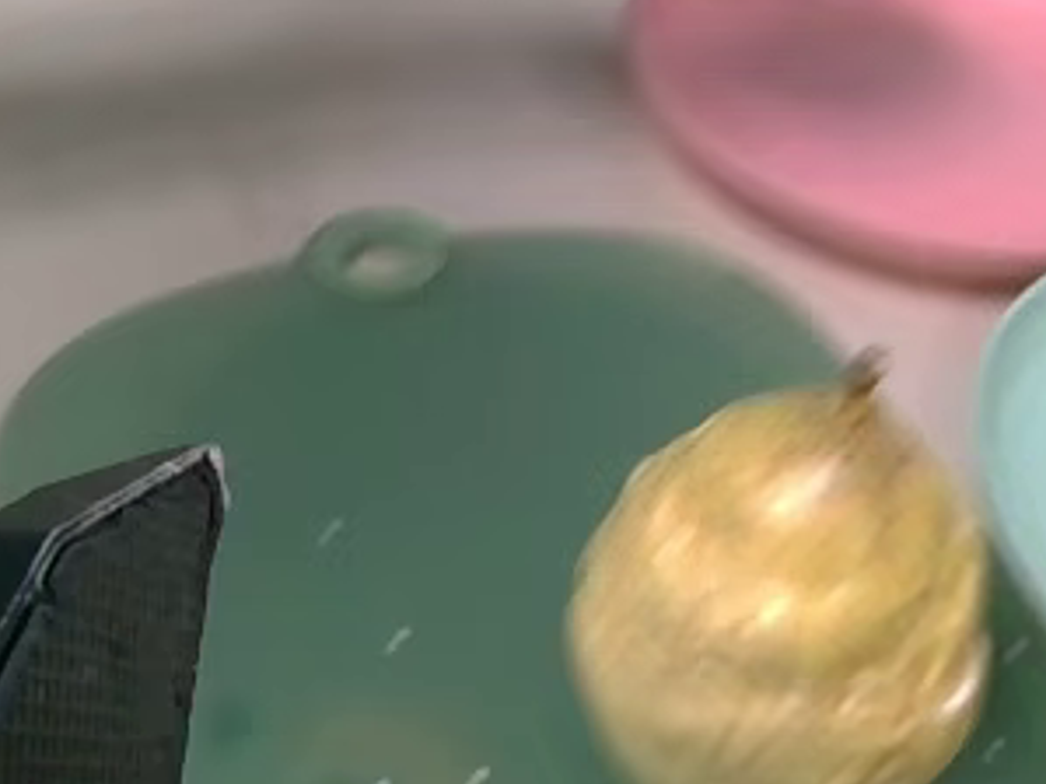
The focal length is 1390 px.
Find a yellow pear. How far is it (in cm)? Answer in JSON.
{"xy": [778, 593], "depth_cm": 21.7}
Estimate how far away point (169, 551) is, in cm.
8.8
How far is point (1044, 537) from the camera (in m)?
0.31
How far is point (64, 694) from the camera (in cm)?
7.1
